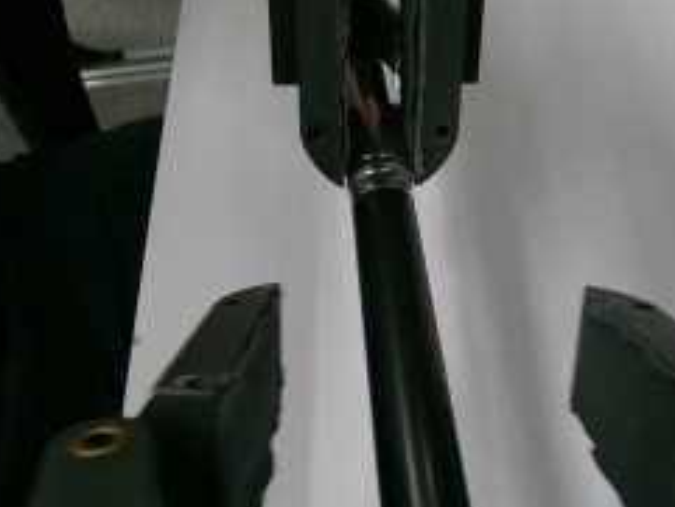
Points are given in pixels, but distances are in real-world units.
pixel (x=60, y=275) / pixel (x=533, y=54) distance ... 25.6 cm.
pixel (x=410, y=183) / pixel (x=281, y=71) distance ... 3.3 cm.
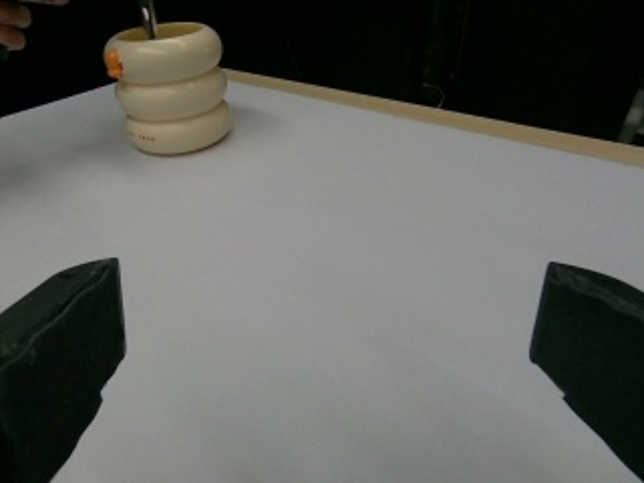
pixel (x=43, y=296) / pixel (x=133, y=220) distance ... 26.1 cm.
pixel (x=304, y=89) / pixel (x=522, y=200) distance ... 31.2 cm.
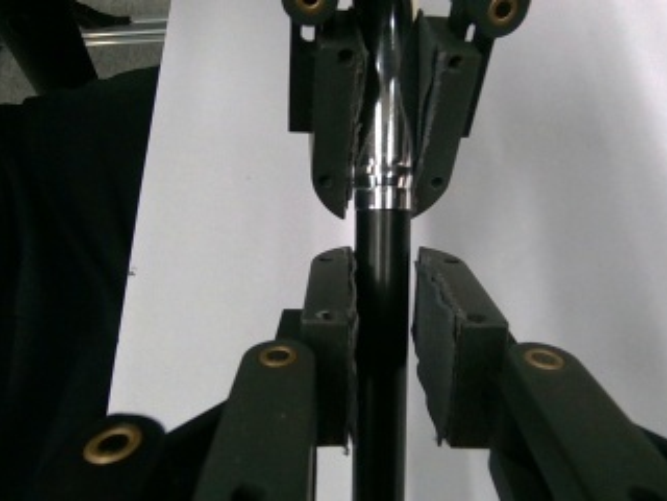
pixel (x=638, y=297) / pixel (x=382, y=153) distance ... 12.8 cm.
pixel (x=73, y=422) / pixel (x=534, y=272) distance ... 23.7 cm.
